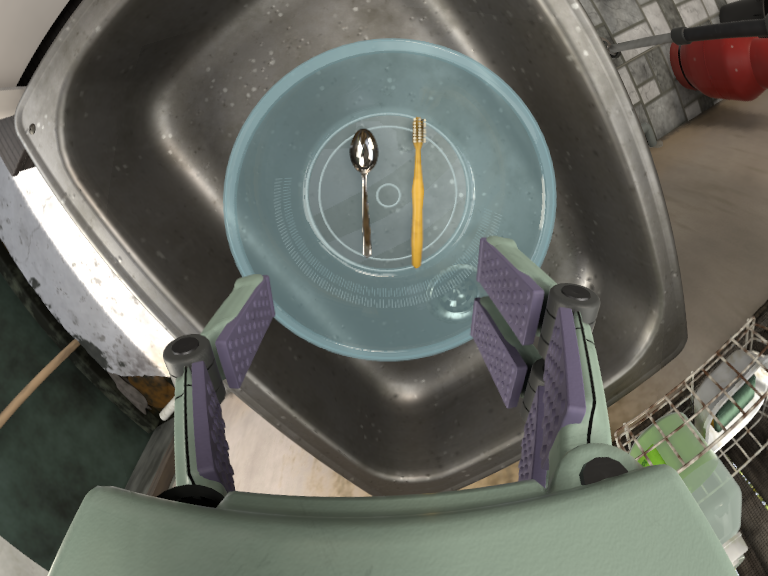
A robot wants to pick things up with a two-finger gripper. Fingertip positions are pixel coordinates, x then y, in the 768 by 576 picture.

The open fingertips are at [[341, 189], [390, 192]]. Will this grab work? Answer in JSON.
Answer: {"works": true}

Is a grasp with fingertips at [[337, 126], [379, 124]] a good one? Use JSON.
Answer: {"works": false, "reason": "slips"}

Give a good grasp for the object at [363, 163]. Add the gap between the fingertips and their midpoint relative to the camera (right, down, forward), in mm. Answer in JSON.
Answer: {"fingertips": [[352, 196], [378, 196]], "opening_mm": 27, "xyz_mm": [-19, -96, 365]}

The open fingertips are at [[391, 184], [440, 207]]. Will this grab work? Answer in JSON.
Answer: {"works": true}

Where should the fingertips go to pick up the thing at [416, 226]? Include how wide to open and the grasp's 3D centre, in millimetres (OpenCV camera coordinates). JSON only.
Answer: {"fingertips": [[401, 194], [432, 194]], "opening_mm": 32, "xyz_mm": [35, -99, 367]}

